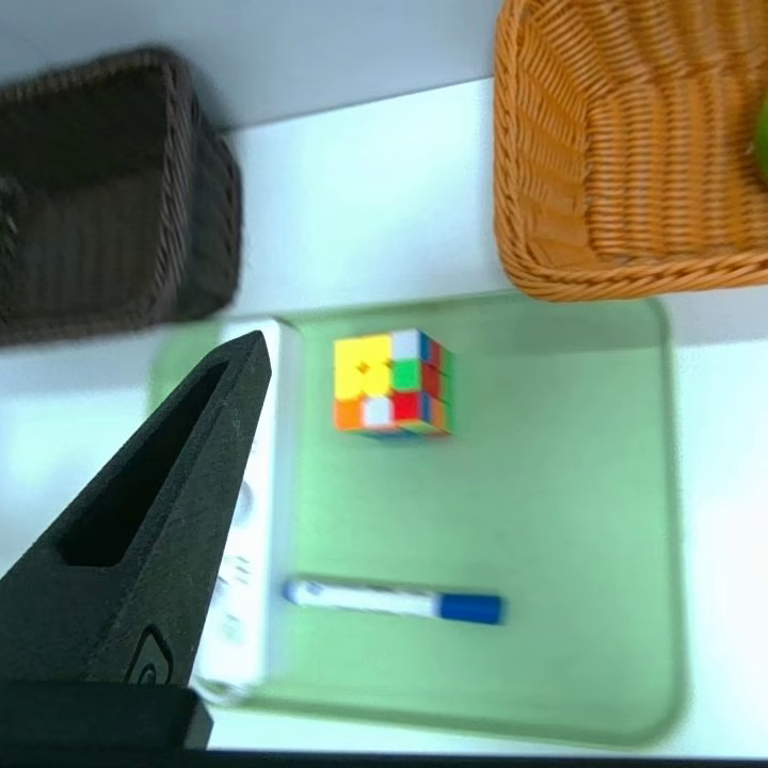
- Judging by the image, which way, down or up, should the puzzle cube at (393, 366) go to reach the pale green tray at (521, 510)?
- down
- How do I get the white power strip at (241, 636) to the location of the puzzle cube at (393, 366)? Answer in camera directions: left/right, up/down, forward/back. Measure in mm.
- 100 millimeters right, 171 millimeters up, 28 millimeters back
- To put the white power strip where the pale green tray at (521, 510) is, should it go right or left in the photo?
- right
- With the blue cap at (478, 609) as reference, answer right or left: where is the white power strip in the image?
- left
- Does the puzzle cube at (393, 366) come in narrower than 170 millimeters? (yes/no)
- yes
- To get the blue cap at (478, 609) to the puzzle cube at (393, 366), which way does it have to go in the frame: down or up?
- up
